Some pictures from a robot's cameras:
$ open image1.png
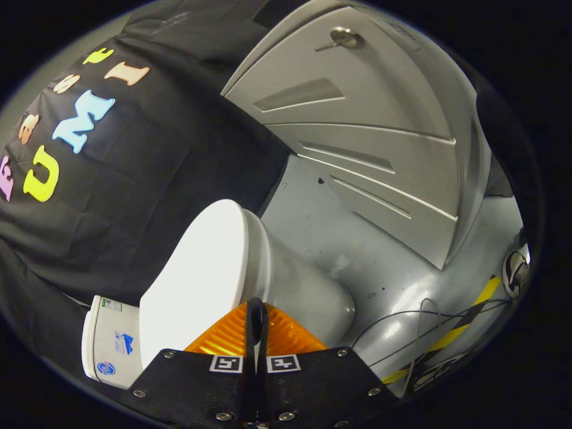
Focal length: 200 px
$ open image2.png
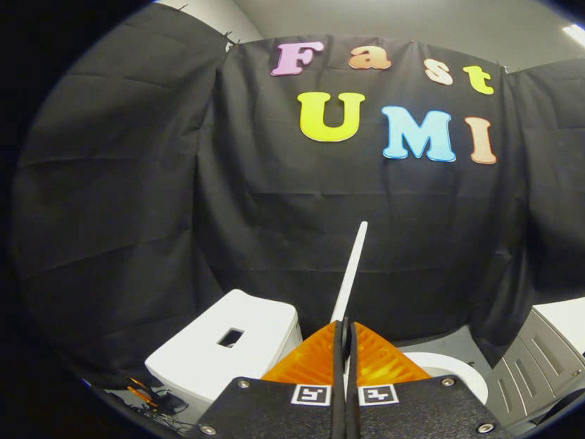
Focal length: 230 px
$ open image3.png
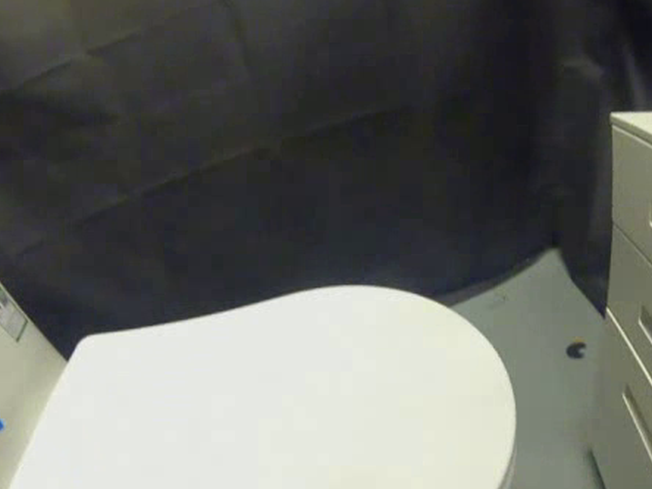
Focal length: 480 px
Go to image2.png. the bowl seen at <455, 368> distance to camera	320 mm
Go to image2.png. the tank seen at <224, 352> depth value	320 mm
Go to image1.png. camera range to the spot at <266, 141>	1082 mm
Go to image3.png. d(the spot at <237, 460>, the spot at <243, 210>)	807 mm
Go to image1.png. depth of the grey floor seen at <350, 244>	546 mm
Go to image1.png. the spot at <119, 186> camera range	681 mm
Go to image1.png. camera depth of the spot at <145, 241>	824 mm
